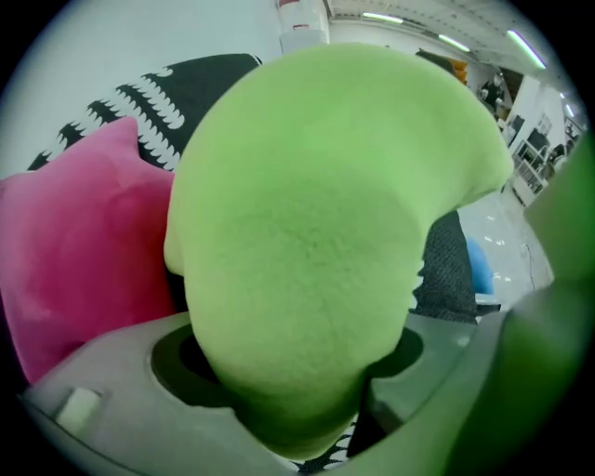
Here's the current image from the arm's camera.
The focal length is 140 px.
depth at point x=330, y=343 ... 2.1 in
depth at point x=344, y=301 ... 2.3 in
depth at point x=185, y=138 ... 8.4 in
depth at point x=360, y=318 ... 2.1 in
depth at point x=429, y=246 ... 13.9 in
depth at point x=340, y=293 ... 2.0 in
